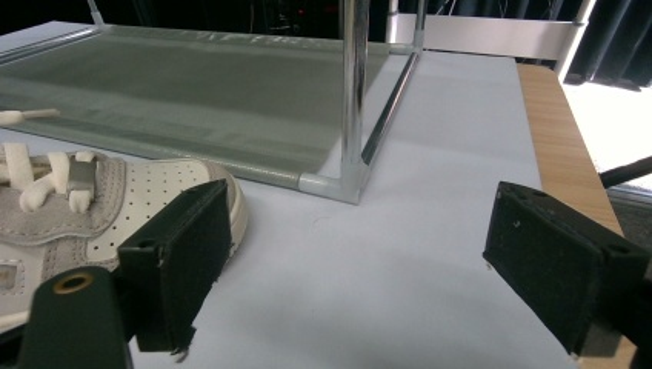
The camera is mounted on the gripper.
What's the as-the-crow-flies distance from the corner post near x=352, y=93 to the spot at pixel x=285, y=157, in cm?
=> Just about 8.3 centimeters.
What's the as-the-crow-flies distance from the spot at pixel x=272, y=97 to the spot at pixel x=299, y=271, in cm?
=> Just about 18.6 centimeters.
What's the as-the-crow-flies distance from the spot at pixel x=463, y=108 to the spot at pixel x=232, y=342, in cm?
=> Just about 24.6 centimeters.
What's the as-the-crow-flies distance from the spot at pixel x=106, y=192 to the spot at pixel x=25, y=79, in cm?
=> Just about 33.9 centimeters.
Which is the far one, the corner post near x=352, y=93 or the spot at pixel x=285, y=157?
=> The spot at pixel x=285, y=157 is further away.
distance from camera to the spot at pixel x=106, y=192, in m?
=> I'd say 0.132 meters.
